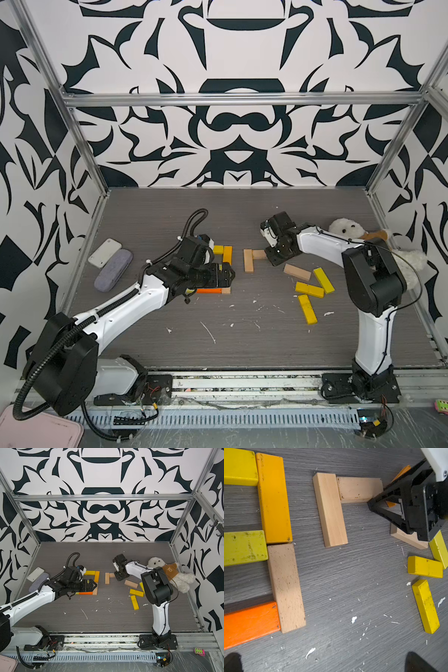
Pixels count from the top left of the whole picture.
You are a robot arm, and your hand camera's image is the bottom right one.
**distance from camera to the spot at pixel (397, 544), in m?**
Around 0.319 metres.

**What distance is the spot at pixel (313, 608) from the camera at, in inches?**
It's roughly 8.3 inches from the lens.

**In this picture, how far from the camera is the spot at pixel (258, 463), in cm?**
The spot at pixel (258, 463) sits about 17.6 centimetres away.

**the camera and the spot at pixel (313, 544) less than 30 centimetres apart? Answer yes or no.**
Yes

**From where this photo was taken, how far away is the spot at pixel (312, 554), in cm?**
Approximately 21.8 centimetres.

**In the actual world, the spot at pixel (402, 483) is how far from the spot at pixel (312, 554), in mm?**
Roughly 129 millimetres in a straight line.

